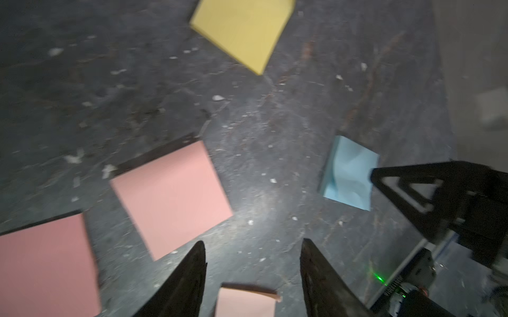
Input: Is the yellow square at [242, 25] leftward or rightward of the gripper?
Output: left
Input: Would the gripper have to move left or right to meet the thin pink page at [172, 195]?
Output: left
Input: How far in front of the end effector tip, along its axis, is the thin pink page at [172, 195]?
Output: approx. 6.1 cm
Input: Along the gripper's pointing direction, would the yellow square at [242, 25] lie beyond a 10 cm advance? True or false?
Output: true
